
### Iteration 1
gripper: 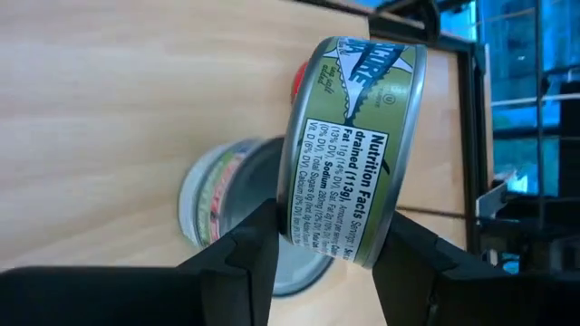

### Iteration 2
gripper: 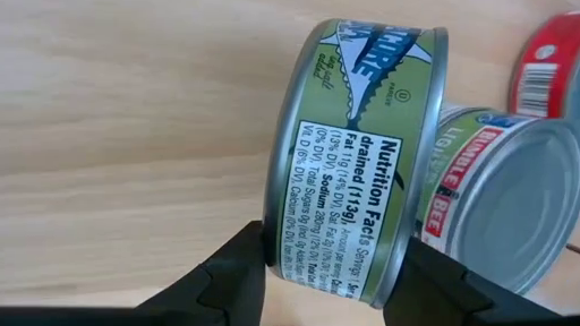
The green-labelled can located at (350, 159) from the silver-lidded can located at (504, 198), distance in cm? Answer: about 8.7 cm
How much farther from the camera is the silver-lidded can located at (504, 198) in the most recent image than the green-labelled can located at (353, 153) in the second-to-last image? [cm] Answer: 5.4 cm
